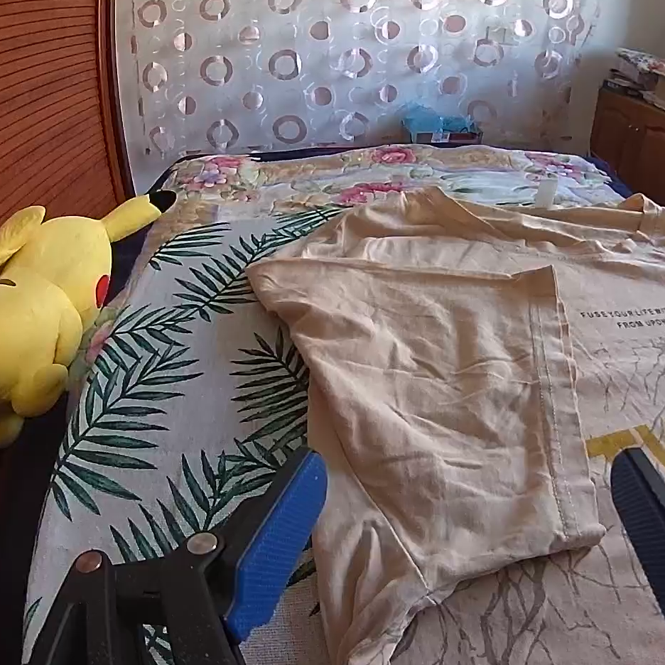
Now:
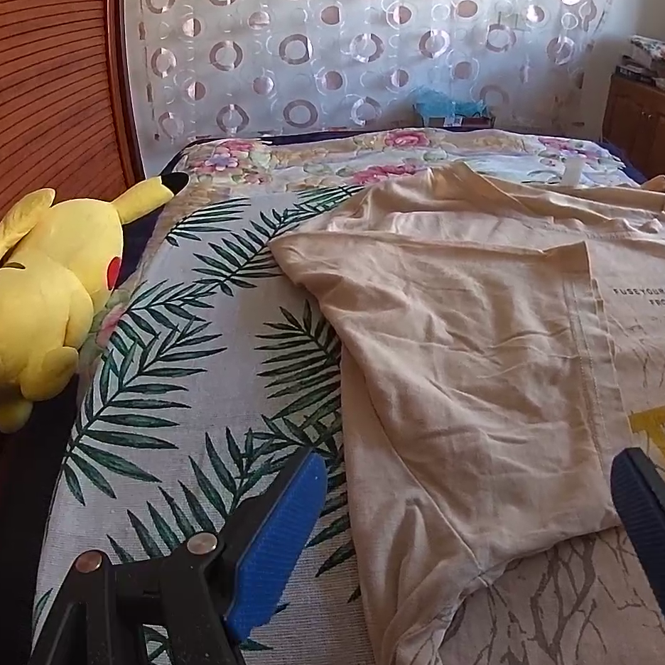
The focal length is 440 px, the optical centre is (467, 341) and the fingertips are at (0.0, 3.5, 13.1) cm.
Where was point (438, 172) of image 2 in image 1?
[412, 197]
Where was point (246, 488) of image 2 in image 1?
[220, 506]
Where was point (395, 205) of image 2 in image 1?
[369, 230]
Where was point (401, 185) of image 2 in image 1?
[374, 211]
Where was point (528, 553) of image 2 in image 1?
[477, 574]
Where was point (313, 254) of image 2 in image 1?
[286, 282]
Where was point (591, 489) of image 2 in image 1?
[542, 515]
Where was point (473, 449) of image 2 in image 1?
[428, 474]
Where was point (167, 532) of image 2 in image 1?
[146, 548]
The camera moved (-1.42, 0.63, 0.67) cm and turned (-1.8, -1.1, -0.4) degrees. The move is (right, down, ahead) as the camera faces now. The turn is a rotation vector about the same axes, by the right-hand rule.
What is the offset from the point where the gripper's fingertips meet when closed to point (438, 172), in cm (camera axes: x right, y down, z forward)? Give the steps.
Same point in image 1: (412, 197)
Lens distortion: too large to triangulate
Estimated depth ≈ 32.3 cm
Right of the camera ≈ -2.2 cm
Down from the camera ≈ -13.1 cm
From the fingertips = (right, down, depth) - fingertips = (-2.2, -13.1, 32.3) - (0.0, 3.5, 13.1) = (-2.2, -16.6, 19.2) cm
Is that point where the fingertips would close? no
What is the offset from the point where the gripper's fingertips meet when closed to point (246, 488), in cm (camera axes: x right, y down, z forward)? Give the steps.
Same point in image 1: (220, 506)
Lens distortion: too large to triangulate
Estimated depth ≈ 14.5 cm
Right of the camera ≈ -8.4 cm
Down from the camera ≈ 5.6 cm
From the fingertips = (right, down, depth) - fingertips = (-8.4, 5.6, 14.5) - (0.0, 3.5, 13.1) = (-8.4, 2.1, 1.4) cm
Is that point where the fingertips would close? no
